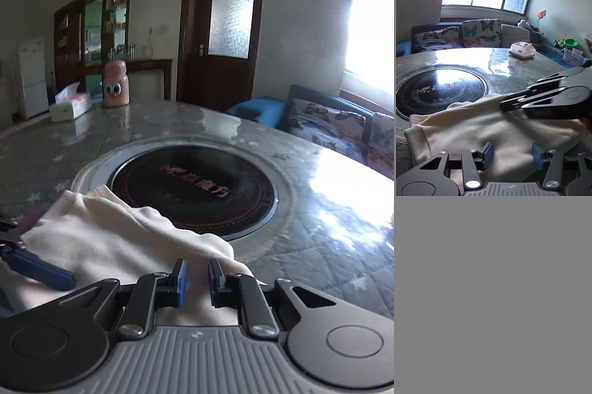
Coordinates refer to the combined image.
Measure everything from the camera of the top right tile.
Query: What distance is the cream garment @ [493, 128] from the camera at?
(A) 28.3 cm (B) 19.0 cm
Result: B
Query: camera-to-dark round hob @ [438, 92] minus camera-to-spot at [478, 183]?
(A) 38.8 cm (B) 14.4 cm (C) 23.6 cm
Result: C
Query: From where this photo was taken, how far away is the spot at [501, 41]?
(A) 127.8 cm (B) 202.8 cm (C) 510.3 cm (D) 321.7 cm
Result: B
Query: Let me know the depth of the spot at [506, 153].
(A) 32.1 cm (B) 15.2 cm
Result: B
Query: How much farther off is the spot at [514, 33] than the spot at [522, 134]?
(A) 334.5 cm (B) 1060.2 cm (C) 595.5 cm (D) 187.9 cm
Result: D
Query: the spot at [437, 173] vs the spot at [591, 69], which is further away
(A) the spot at [437, 173] (B) the spot at [591, 69]
Result: B
